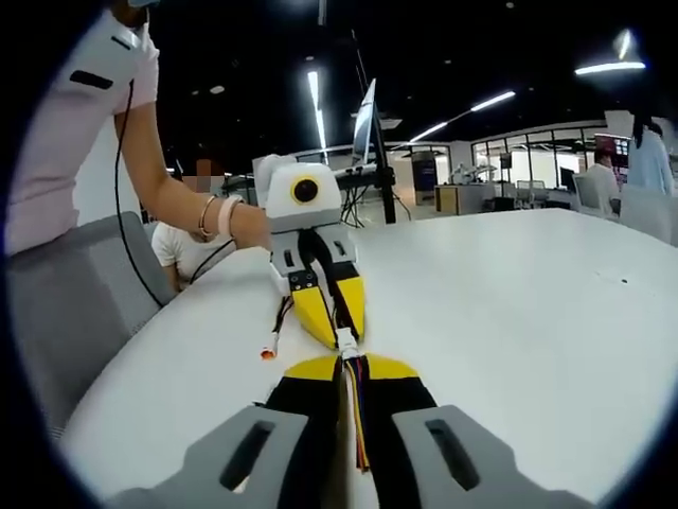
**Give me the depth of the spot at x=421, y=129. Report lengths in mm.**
4862 mm

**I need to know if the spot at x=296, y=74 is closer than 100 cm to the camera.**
nope

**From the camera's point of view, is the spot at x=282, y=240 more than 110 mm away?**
yep

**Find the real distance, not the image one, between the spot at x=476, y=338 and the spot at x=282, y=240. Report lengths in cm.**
19.1 cm

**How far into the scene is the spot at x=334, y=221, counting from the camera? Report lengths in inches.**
9.1 in

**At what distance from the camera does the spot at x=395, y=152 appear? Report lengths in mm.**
5073 mm

